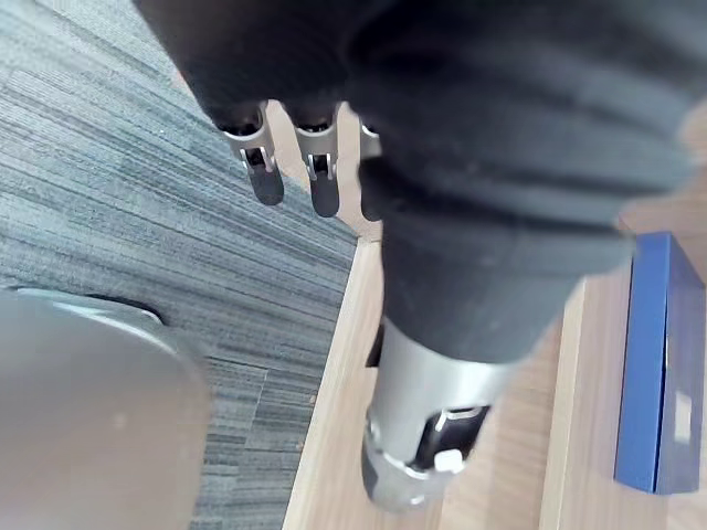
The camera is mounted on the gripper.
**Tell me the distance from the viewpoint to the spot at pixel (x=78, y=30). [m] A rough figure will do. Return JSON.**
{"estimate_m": 0.48}

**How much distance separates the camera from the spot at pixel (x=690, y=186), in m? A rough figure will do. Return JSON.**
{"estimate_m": 0.33}

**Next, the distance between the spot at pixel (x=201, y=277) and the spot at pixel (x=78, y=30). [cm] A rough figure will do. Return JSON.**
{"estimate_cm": 39}

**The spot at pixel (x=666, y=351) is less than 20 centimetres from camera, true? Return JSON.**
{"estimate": false}

